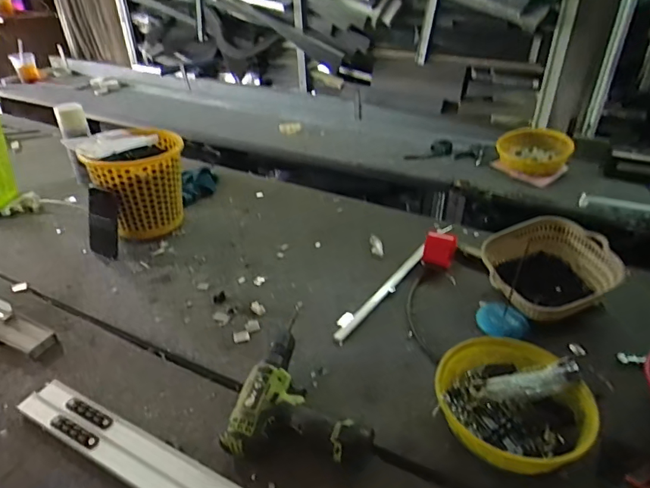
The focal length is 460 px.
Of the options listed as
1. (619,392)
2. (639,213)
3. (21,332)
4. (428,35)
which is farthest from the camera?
(428,35)

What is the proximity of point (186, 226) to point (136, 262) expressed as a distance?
0.165 meters

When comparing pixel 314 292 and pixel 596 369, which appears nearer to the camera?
pixel 596 369

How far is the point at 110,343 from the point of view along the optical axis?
787 millimetres

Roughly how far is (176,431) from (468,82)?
69.02 inches

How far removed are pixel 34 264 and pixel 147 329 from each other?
1.228ft

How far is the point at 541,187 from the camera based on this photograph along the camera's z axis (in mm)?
1569

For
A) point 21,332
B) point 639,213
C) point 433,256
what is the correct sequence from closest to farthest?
point 21,332
point 433,256
point 639,213

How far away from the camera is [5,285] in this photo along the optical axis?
0.919 m

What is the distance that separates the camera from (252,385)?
63.8 centimetres

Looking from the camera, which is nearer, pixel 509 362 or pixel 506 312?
pixel 509 362

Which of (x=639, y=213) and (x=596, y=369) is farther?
(x=639, y=213)

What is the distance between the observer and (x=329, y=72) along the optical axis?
2157 mm

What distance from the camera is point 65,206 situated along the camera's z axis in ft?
3.913

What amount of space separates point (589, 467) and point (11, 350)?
891mm

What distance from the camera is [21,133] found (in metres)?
1.637

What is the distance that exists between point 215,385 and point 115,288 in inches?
13.52

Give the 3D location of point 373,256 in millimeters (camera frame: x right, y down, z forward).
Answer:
(107, 27, 1013)

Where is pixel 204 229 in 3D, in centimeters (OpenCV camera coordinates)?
(-28.8, -3.5, 109.9)

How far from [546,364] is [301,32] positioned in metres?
1.953

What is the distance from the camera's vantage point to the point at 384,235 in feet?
3.454

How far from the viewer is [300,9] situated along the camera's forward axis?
2113 mm

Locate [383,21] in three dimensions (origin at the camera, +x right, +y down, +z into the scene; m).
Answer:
(0.247, -0.935, 1.937)
